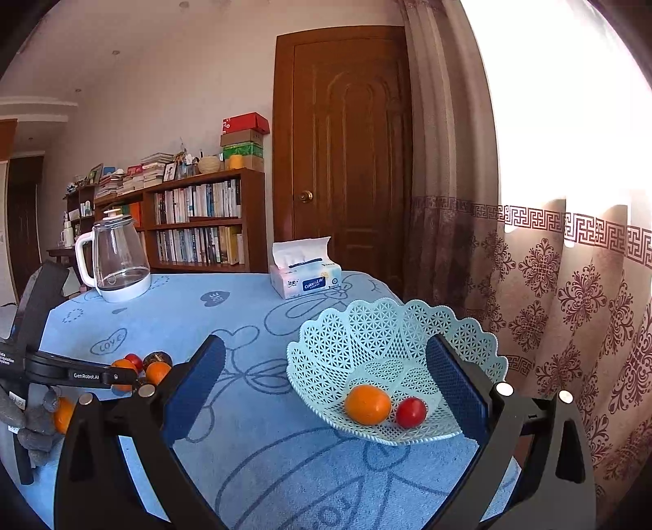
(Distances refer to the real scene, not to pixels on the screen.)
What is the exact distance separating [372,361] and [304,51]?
67.85 inches

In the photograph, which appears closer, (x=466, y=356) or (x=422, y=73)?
(x=466, y=356)

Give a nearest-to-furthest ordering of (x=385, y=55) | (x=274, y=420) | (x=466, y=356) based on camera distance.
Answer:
(x=274, y=420) < (x=466, y=356) < (x=385, y=55)

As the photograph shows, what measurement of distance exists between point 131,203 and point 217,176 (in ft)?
3.13

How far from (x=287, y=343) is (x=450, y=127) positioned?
930mm

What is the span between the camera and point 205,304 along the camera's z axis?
44.3cm

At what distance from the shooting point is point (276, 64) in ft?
3.92

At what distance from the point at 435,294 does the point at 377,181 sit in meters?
0.70

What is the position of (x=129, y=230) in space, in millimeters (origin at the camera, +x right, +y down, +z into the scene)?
(-451, -85, 451)

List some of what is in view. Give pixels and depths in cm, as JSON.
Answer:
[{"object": "basket", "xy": [390, 347], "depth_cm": 29.9}, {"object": "tomato", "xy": [410, 412], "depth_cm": 17.7}, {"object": "orange fruit", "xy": [367, 404], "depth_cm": 18.6}]

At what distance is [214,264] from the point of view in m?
1.40

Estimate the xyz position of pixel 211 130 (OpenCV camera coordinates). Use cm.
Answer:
(-71.7, -87.8, 131.9)

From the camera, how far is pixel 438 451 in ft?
0.50

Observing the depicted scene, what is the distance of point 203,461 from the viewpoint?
0.14 m

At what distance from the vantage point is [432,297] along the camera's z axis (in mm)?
947

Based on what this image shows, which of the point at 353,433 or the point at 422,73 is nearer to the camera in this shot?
the point at 353,433

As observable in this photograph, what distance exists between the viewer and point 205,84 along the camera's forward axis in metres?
1.25

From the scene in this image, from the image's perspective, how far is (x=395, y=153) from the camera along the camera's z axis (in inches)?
48.70
